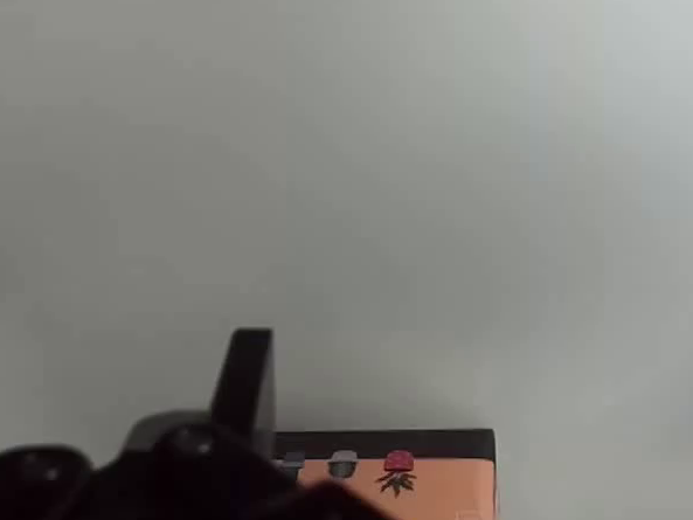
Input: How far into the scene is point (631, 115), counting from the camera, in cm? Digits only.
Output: 55.9
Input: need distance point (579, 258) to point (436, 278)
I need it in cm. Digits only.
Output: 10.4
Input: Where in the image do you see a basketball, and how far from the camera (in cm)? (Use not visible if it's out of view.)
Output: not visible
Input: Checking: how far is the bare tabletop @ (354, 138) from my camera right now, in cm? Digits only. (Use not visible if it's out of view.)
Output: 59.4
